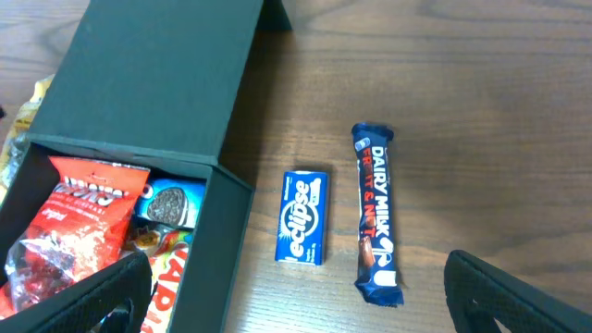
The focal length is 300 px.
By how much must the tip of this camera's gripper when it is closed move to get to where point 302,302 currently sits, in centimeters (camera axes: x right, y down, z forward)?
(0.8, 8.2, 15.8)

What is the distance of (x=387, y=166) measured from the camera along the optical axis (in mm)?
247

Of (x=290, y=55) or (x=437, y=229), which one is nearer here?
(x=437, y=229)

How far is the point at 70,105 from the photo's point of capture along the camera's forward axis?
0.271 m

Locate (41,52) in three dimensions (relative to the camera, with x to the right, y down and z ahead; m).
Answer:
(-0.372, -0.167, 0.439)

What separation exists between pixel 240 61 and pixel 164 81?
2.75 inches

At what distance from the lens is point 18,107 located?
1.353 ft

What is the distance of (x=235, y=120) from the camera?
12.71 inches

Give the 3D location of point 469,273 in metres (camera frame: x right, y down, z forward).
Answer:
(0.048, 0.029, 0.081)

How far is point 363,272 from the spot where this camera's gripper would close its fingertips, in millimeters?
154

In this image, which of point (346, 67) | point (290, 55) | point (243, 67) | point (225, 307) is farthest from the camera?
point (290, 55)

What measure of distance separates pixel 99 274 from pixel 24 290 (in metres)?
0.239

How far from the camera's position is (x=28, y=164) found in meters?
0.271

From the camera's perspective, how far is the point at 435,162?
26.1 centimetres

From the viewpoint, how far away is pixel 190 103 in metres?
0.241

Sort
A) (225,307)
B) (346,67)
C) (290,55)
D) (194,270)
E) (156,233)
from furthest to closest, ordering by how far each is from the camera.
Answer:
(290,55) > (346,67) > (156,233) > (225,307) > (194,270)

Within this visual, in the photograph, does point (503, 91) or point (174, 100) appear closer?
point (174, 100)

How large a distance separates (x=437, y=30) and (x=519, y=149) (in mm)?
138

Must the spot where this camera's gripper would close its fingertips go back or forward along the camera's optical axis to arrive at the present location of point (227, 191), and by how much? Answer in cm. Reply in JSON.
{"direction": "forward", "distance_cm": 15.1}

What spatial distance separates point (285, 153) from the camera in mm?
298

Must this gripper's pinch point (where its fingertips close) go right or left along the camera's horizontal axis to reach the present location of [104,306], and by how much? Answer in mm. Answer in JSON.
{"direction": "left", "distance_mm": 47}

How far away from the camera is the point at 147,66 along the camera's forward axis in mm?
264

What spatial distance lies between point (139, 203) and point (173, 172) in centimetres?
4.4

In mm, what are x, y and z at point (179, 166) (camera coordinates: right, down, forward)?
(-90, 1, 239)

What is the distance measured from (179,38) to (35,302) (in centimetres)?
24.5

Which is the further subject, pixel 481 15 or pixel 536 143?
pixel 481 15

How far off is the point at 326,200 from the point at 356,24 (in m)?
0.198
